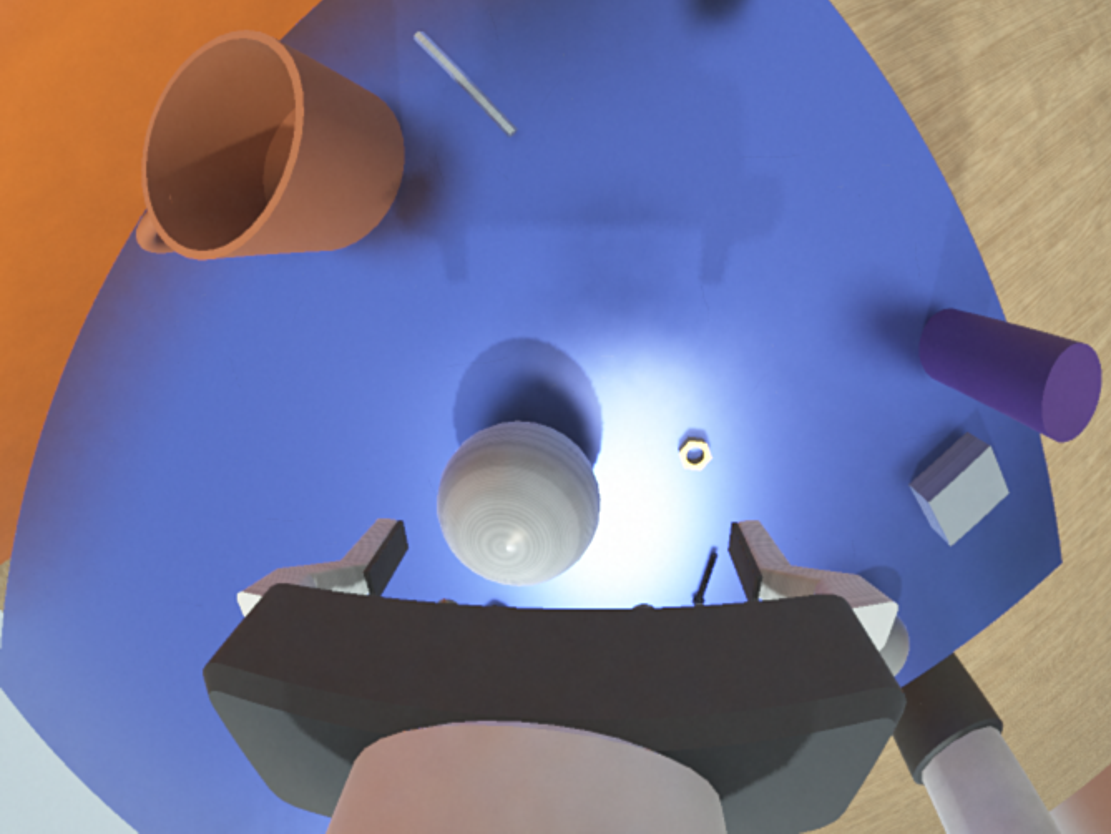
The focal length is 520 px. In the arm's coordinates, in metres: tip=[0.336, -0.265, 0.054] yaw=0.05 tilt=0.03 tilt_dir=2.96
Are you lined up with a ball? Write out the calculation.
Ball: pixel (518, 504)
Where the gripper would land: (585, 421)
Gap right in the picture: about -0.019 m
Gap up in the picture: about -0.008 m
Picture right, in the arm's axes = (cos(yaw), sin(yaw)) = (cos(0.05), sin(0.05)) = (0.999, 0.050)
Picture up, in the arm's axes = (-sin(yaw), cos(yaw)) = (-0.050, 0.999)
Move = gap right * picture right + gap up * picture up = -0.019 * (0.999, 0.050) + (-0.008) * (-0.050, 0.999) = (-0.019, -0.009) m
Target = tip + move = (0.336, -0.265) + (-0.019, -0.009) = (0.317, -0.274) m
Length of the move = sqrt((-0.019)^2 + (-0.009)^2) = 0.021 m
Lined up (within 0.02 m)? 0.021 >= 0.02, so no
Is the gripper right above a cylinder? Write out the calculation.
Cylinder: pixel (1015, 371)
Where the gripper would land: (585, 421)
Gap right in the picture: about 0.160 m
Gap up in the picture: about 0.040 m
Picture right, in the arm's axes = (cos(yaw), sin(yaw)) = (cos(0.05), sin(0.05)) = (0.999, 0.050)
Picture up, in the arm's axes = (-sin(yaw), cos(yaw)) = (-0.050, 0.999)
Move = gap right * picture right + gap up * picture up = 0.160 * (0.999, 0.050) + 0.040 * (-0.050, 0.999) = (0.158, 0.048) m
Target = tip + move = (0.336, -0.265) + (0.158, 0.048) = (0.494, -0.217) m
Length of the move = sqrt(0.158^2 + 0.048^2) = 0.165 m
Lined up (within 0.02 m)? 0.165 >= 0.02, so no
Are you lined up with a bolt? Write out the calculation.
Bolt: pixel (704, 580)
Where the gripper would land: (585, 421)
Gap right in the picture: about 0.058 m
Gap up in the picture: about -0.084 m
Picture right, in the arm's axes = (cos(yaw), sin(yaw)) = (cos(0.05), sin(0.05)) = (0.999, 0.050)
Picture up, in the arm's axes = (-sin(yaw), cos(yaw)) = (-0.050, 0.999)
Move = gap right * picture right + gap up * picture up = 0.058 * (0.999, 0.050) + (-0.084) * (-0.050, 0.999) = (0.062, -0.081) m
Target = tip + move = (0.336, -0.265) + (0.062, -0.081) = (0.398, -0.346) m
Length of the move = sqrt(0.062^2 + (-0.081)^2) = 0.102 m
Lined up (within 0.02 m)? 0.102 >= 0.02, so no
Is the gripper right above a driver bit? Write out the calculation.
Driver bit: pixel (465, 83)
Where the gripper would land: (585, 421)
Gap right in the picture: about -0.049 m
Gap up in the picture: about 0.150 m
Picture right, in the arm's axes = (cos(yaw), sin(yaw)) = (cos(0.05), sin(0.05)) = (0.999, 0.050)
Picture up, in the arm's axes = (-sin(yaw), cos(yaw)) = (-0.050, 0.999)
Move = gap right * picture right + gap up * picture up = -0.049 * (0.999, 0.050) + 0.150 * (-0.050, 0.999) = (-0.056, 0.147) m
Target = tip + move = (0.336, -0.265) + (-0.056, 0.147) = (0.280, -0.118) m
Length of the move = sqrt((-0.056)^2 + 0.147^2) = 0.157 m
Lined up (within 0.02 m)? 0.157 >= 0.02, so no
